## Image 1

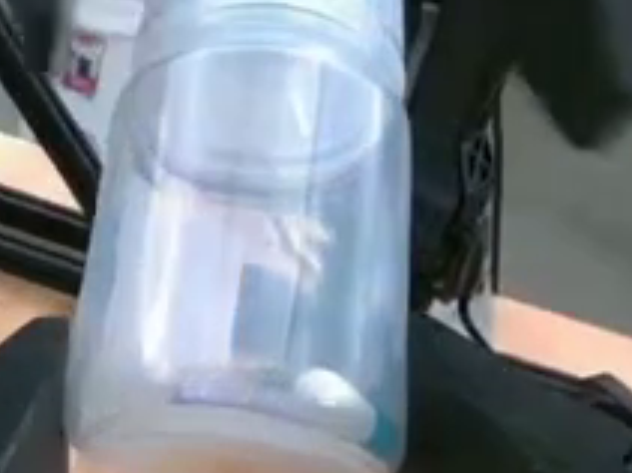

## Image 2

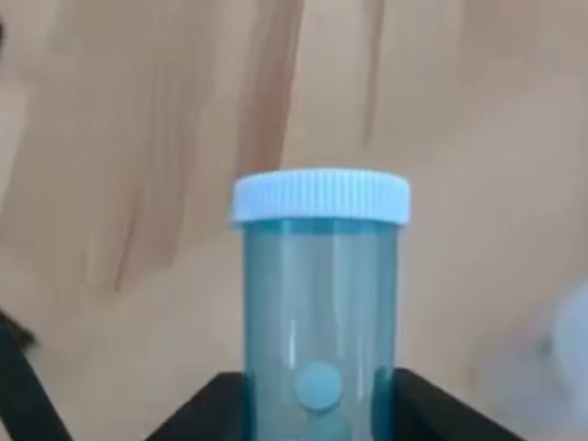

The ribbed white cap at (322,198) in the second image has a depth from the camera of 90 mm.
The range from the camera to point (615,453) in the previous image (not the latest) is 77 mm.
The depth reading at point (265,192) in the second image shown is 93 mm.
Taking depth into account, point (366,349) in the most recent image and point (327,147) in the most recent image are 280 mm apart.
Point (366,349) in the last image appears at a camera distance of 93 mm.
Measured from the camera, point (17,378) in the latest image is 136 mm away.
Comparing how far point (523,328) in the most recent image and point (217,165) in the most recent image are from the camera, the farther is point (217,165) in the most recent image.
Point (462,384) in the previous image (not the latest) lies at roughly 88 mm from the camera.
